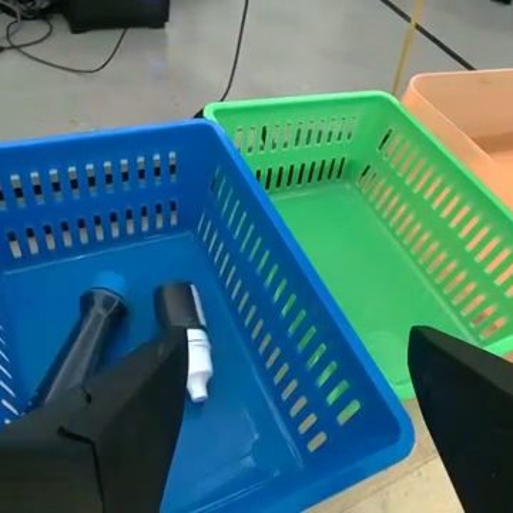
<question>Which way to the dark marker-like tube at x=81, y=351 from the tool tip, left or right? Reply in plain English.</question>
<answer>Relative to my fingers, the dark marker-like tube at x=81, y=351 is on my left.</answer>
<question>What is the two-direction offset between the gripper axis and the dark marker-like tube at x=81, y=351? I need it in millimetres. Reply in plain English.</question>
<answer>To center the dark marker-like tube at x=81, y=351 on the tool axis, the gripper moves 71mm left and 30mm down.</answer>
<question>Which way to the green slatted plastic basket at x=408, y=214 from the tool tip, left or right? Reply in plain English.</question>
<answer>Relative to my fingers, the green slatted plastic basket at x=408, y=214 is on my right.</answer>
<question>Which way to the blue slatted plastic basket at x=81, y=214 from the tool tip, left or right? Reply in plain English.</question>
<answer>Relative to my fingers, the blue slatted plastic basket at x=81, y=214 is on my left.</answer>
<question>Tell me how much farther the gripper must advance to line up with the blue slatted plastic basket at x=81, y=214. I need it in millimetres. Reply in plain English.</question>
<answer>The gripper's remaining advance to be level with the blue slatted plastic basket at x=81, y=214 is 94mm.</answer>
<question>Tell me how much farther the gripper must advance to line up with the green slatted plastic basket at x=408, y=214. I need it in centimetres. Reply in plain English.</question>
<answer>The axial distance from the jaws to the green slatted plastic basket at x=408, y=214 is 14.7cm.</answer>
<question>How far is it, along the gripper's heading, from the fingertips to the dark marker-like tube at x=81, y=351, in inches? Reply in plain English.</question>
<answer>The gripper's remaining advance to be level with the dark marker-like tube at x=81, y=351 is 1.8in.</answer>
